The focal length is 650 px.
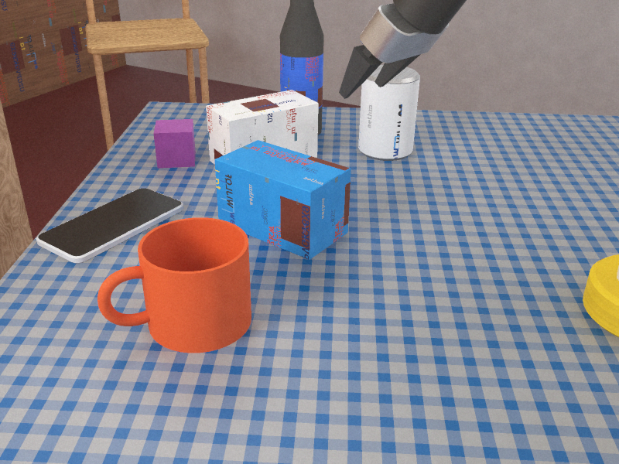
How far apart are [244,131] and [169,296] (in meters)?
0.338

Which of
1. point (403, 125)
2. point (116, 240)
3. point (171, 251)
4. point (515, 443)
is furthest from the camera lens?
point (403, 125)

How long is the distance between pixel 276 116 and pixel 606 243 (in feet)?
1.325

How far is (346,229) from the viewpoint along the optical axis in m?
0.688

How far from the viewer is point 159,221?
70.6 centimetres

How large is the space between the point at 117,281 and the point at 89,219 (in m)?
0.221

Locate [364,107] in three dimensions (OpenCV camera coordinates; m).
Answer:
(0.071, -0.162, 0.844)

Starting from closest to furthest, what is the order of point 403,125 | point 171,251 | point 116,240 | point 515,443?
point 515,443
point 171,251
point 116,240
point 403,125

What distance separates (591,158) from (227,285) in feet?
1.955

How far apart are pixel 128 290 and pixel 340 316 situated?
197 millimetres

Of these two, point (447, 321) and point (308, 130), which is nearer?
point (447, 321)

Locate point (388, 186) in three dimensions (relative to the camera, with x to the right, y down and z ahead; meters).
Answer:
(0.097, -0.055, 0.794)

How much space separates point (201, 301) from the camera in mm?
499

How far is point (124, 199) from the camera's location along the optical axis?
738mm

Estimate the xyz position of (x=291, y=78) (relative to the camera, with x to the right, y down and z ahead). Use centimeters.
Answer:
(-2.5, -21.0, 88.8)

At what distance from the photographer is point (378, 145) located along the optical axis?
849mm

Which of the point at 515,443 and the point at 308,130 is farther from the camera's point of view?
the point at 308,130

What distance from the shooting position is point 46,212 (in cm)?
220.2

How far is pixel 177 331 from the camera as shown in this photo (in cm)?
51.3

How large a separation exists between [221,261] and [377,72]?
383 millimetres

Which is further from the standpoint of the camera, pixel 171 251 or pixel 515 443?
pixel 171 251

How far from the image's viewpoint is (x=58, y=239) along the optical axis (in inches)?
25.95

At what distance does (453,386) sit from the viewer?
494 mm
